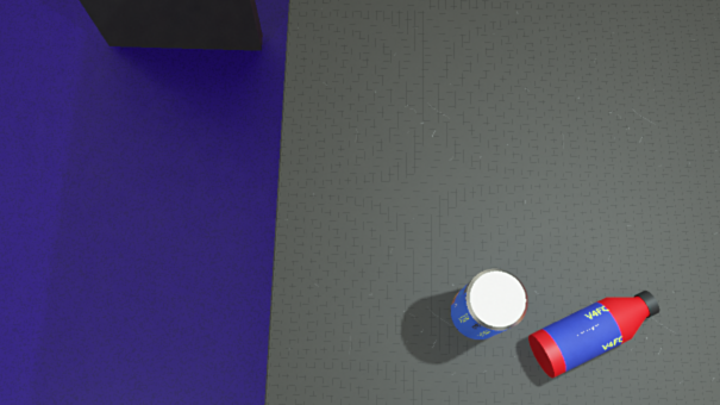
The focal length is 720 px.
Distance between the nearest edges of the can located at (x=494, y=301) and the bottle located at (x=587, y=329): 1.2 inches
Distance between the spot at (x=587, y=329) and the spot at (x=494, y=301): 5.4 inches
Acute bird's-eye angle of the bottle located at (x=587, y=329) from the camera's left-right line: 25°
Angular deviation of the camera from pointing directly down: 15°
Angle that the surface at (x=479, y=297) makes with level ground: 0°
